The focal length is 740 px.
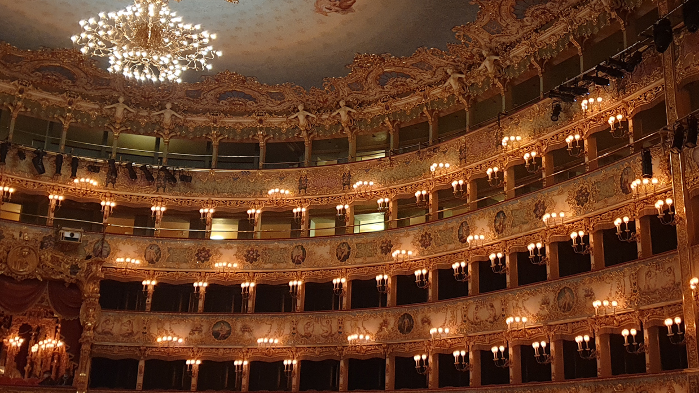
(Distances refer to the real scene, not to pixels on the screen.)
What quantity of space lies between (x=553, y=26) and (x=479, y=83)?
377 cm

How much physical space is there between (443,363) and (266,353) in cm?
640

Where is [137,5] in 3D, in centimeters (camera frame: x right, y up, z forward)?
(-514, 465, 1840)

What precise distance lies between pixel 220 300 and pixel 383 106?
9374mm

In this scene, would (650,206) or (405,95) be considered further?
(405,95)

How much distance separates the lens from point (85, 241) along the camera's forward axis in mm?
26663

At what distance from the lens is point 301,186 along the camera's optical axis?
2779 cm

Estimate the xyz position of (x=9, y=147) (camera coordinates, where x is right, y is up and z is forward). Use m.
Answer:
(-11.55, 1.70, 26.29)

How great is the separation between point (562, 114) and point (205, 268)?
1381 cm

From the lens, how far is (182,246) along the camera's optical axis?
27233 millimetres

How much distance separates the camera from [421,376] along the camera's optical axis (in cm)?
2383

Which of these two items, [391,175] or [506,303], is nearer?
[506,303]

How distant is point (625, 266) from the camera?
673 inches

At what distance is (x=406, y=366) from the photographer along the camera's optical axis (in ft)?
79.2

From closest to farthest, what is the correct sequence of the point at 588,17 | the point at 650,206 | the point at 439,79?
1. the point at 650,206
2. the point at 588,17
3. the point at 439,79

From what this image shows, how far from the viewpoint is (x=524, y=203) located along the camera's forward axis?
2065cm

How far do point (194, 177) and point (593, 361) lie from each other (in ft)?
52.8

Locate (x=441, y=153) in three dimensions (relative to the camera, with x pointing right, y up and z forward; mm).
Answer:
(3045, 1419, 24398)

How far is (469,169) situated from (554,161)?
282cm

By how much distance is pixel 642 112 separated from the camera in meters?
18.4

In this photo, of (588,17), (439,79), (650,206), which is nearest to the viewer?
(650,206)

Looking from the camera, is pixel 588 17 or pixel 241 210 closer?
pixel 588 17

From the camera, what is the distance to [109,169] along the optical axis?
2773 cm
